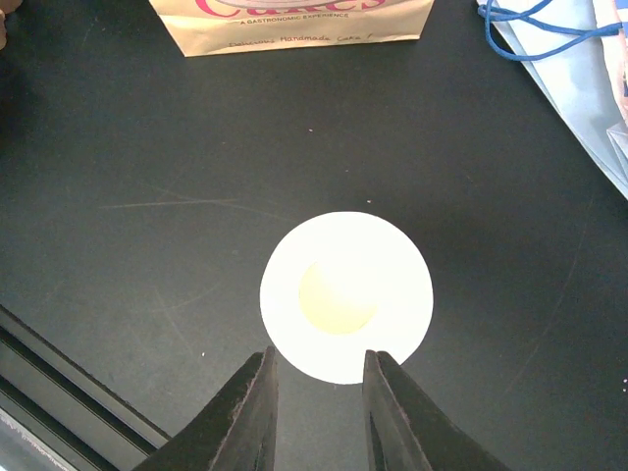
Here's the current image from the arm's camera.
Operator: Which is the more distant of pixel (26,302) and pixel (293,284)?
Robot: pixel (26,302)
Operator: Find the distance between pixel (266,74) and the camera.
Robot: 336 millimetres
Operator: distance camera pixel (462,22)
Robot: 336 millimetres
